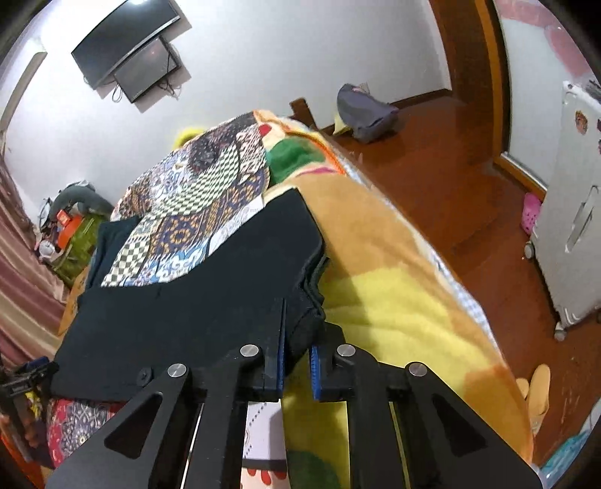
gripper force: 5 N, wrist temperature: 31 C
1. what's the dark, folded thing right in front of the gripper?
it's a folded piece of black clothing, maybe a pair of pants.
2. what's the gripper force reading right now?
5 N
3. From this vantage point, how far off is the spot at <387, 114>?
112 centimeters
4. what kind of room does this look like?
a bedroom
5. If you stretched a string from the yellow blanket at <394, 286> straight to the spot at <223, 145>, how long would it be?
60 centimeters
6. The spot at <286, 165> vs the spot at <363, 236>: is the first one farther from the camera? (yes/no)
yes
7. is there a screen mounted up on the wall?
yes, there is
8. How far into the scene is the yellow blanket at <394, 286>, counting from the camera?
17 centimeters
